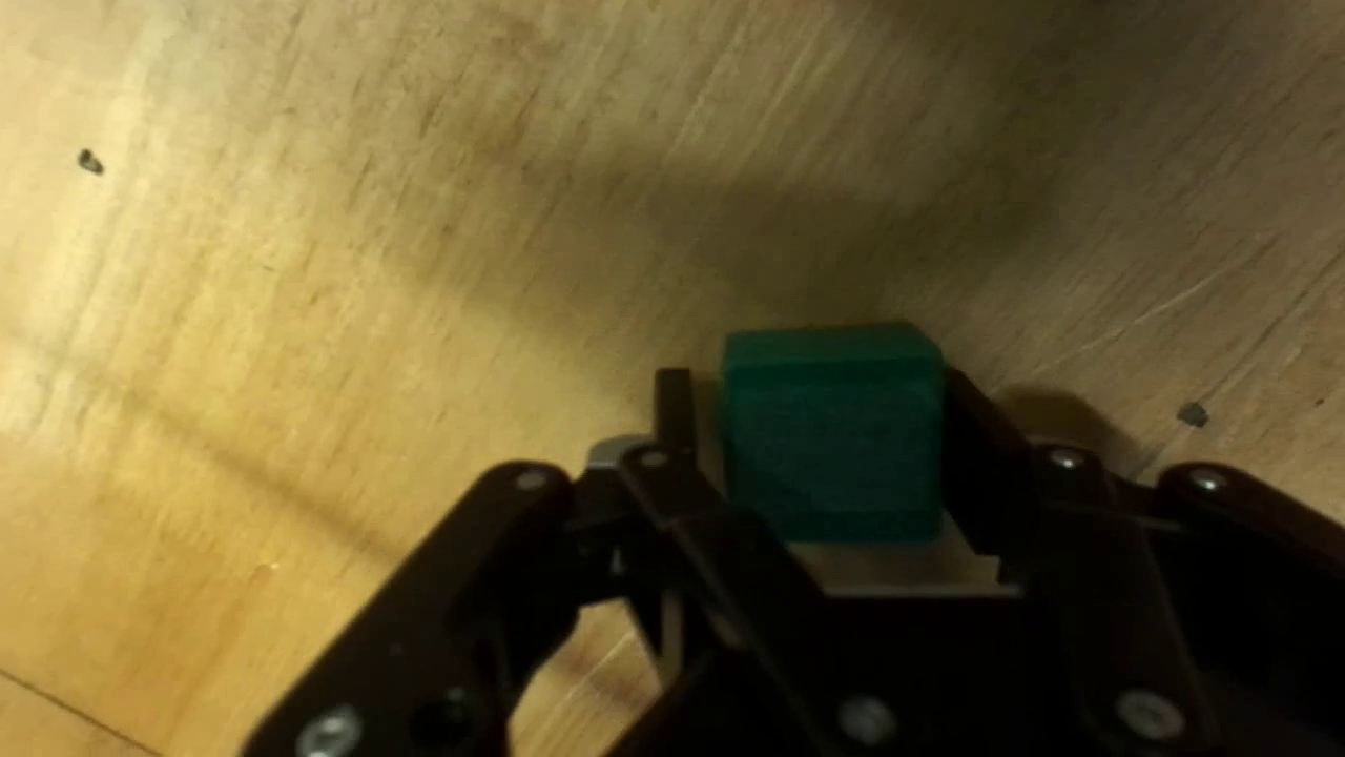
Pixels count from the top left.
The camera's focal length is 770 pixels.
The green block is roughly 0.041 m across.
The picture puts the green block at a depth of 0.147 m.
